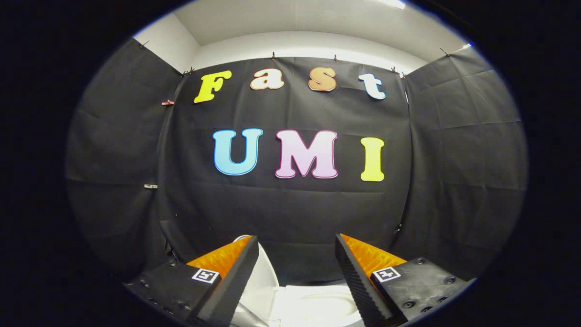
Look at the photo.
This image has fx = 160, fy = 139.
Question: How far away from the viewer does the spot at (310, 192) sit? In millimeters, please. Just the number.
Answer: 881

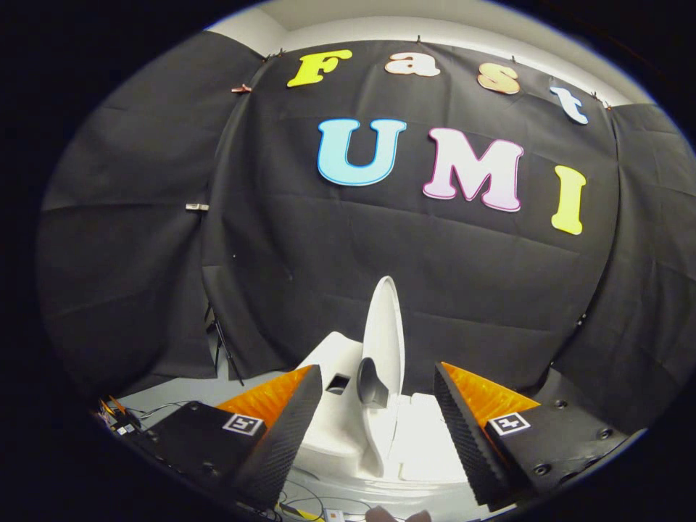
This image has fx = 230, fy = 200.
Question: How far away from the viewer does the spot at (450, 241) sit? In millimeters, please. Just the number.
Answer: 760

